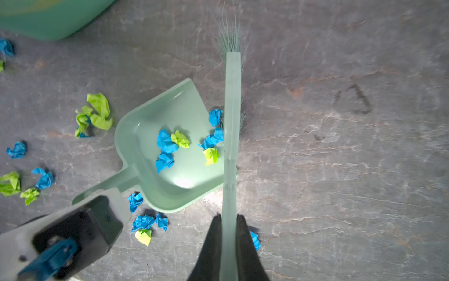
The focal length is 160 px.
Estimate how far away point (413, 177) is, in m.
0.212
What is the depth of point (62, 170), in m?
0.263
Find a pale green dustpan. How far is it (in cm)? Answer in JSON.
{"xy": [170, 189], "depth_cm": 24.3}
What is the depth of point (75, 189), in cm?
26.6
